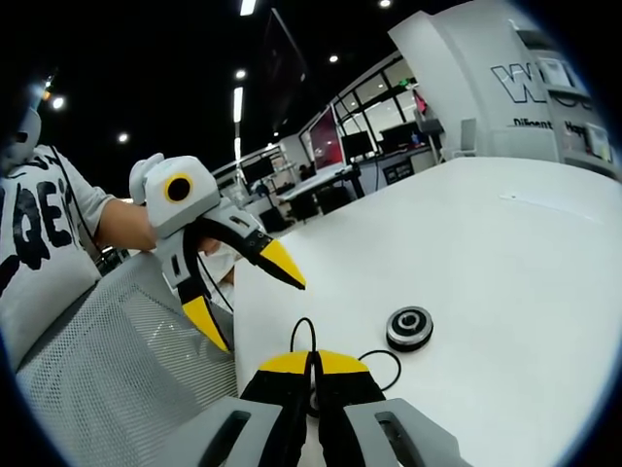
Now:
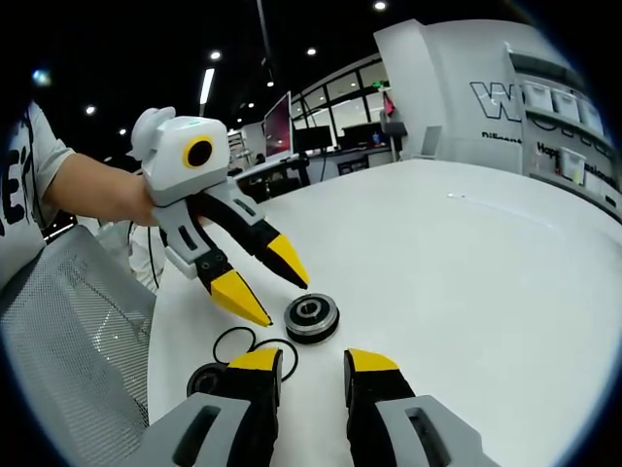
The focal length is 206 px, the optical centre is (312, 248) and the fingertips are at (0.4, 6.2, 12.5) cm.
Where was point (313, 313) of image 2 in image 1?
[412, 325]
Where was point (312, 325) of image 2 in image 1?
[412, 335]
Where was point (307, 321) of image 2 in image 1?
[408, 332]
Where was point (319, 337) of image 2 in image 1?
[415, 347]
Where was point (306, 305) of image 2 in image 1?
[406, 317]
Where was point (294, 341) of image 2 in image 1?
[395, 351]
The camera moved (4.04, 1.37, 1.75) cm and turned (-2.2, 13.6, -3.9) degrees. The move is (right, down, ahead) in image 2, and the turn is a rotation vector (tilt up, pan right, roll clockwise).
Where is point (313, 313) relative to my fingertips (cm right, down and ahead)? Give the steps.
Match in image 1: (412, 325)
Lens distortion: too large to triangulate
Estimated depth ~ 14.7 cm
Right of the camera ~ 0.0 cm
Down from the camera ~ 4.8 cm
From the fingertips = (right, down, depth) - fingertips = (0.0, 4.8, 14.7) - (0.4, 6.2, 12.5) = (-0.4, -1.4, 2.2) cm
Between the fingers? no
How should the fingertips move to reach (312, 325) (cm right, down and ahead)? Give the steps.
Match in image 1: (412, 335)
Lens distortion: too large to triangulate
Estimated depth ~ 14.1 cm
Right of the camera ~ 0.0 cm
Down from the camera ~ 5.6 cm
From the fingertips = (right, down, depth) - fingertips = (0.0, 5.6, 14.1) - (0.4, 6.2, 12.5) = (-0.4, -0.6, 1.6) cm
Between the fingers? no
